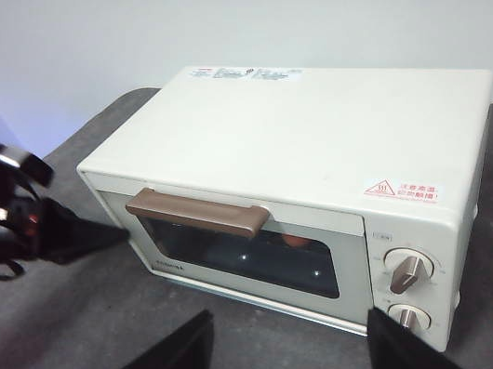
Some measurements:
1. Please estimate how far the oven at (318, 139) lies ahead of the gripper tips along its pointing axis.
~26 centimetres.
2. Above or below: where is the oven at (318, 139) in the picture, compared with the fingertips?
Above.
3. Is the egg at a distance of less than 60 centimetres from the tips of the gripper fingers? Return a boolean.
True
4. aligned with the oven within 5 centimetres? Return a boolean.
True
